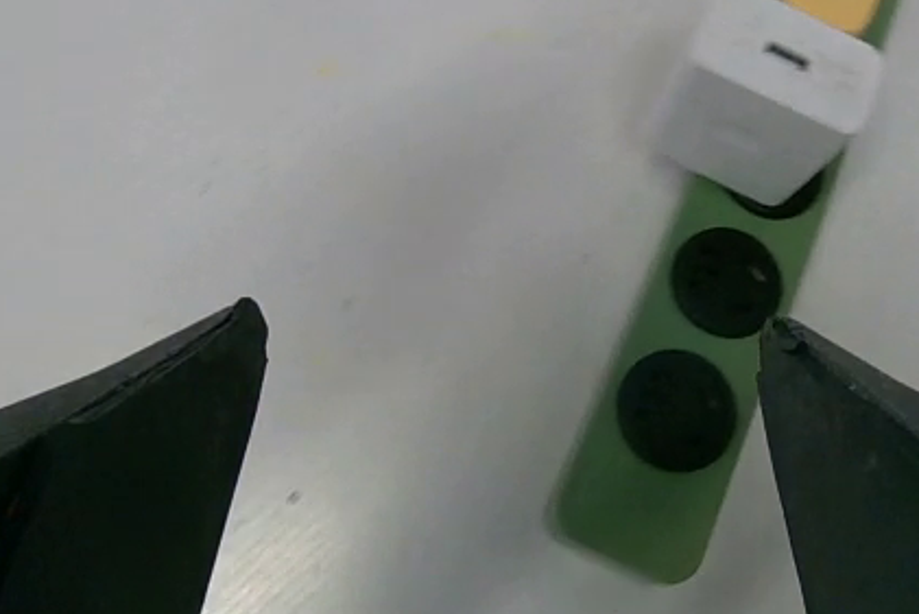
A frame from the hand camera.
<question>Gust hitting the white adapter on its centre-facing side: would it move left or right in the photo?</question>
<answer>right</answer>
<question>Would the test x < width / 2 evaluate to true for the white adapter?</question>
<answer>no</answer>
